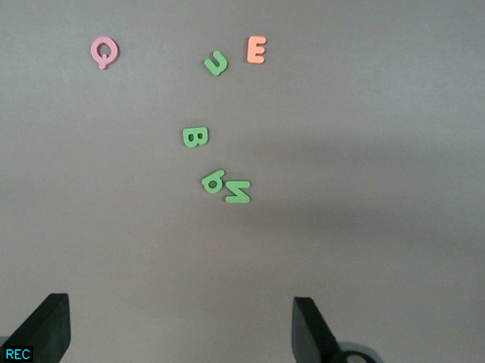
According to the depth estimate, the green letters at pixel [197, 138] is 49.3 centimeters from the camera.
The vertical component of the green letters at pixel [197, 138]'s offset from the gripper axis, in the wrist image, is 7.7 centimeters up.
